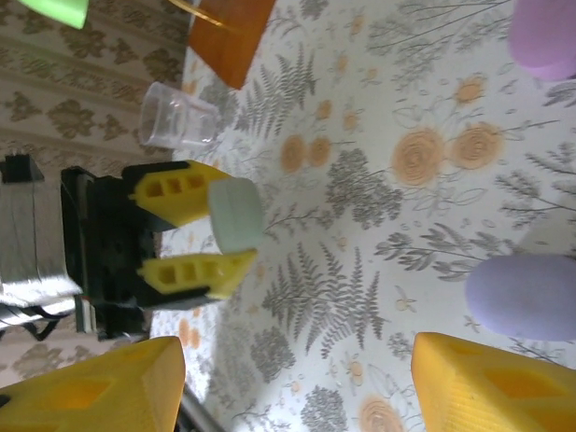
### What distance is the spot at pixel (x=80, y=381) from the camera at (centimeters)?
7.2 centimeters

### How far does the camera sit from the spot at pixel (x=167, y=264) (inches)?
7.8 inches

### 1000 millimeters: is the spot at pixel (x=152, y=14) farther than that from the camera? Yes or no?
No

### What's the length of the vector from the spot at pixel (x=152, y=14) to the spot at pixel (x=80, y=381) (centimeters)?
78.5 centimeters

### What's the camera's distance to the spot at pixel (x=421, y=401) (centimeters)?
8.9 centimeters

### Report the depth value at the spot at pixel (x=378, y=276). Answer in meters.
0.273 meters

